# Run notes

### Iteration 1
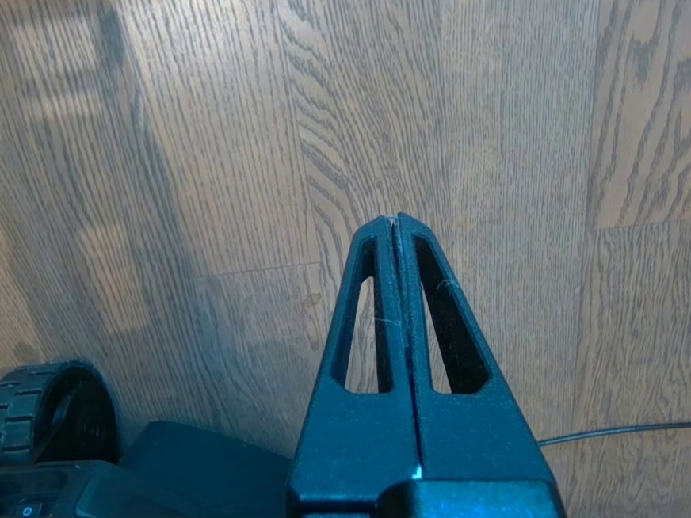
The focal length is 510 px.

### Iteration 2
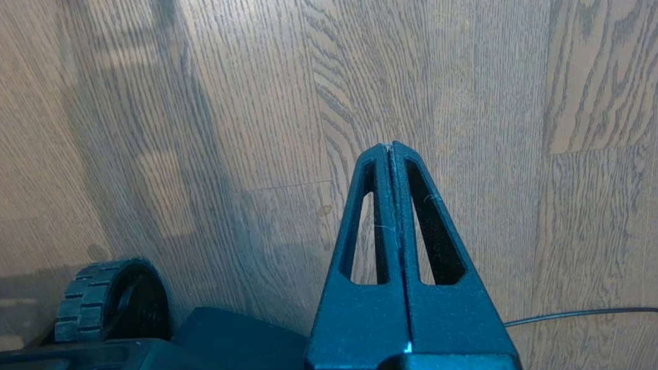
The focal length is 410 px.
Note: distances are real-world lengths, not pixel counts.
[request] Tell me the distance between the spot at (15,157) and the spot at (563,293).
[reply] about 72.4 centimeters
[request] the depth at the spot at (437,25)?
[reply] about 41.0 centimeters
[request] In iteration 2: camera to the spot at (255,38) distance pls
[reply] about 43.2 centimeters
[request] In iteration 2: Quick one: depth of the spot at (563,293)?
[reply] about 53.9 centimeters
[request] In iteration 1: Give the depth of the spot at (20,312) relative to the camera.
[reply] about 52.8 centimeters
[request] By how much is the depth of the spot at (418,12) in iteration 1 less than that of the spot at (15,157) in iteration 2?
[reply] 11.2 centimeters
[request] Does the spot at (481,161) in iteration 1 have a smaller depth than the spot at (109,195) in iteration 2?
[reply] yes
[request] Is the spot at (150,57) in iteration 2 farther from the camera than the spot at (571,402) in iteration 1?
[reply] no
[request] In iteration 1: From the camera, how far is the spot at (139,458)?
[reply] about 48.0 centimeters
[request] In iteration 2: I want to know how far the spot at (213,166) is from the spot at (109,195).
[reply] about 14.5 centimeters
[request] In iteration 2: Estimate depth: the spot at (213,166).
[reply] about 50.1 centimeters
